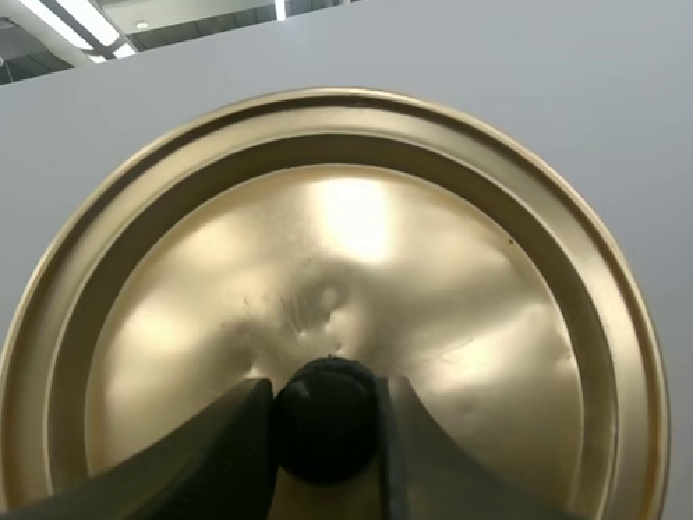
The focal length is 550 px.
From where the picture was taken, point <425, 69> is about 40.3 cm away.
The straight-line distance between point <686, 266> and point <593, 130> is 14.6 cm.
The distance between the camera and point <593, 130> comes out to 42.2 cm.
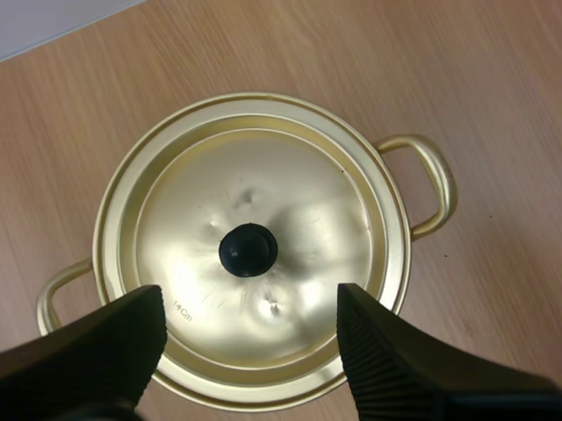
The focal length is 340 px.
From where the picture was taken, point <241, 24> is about 26.1 cm away.
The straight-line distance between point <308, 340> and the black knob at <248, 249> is 6.3 cm.
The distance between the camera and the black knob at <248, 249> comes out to 15.9 cm.
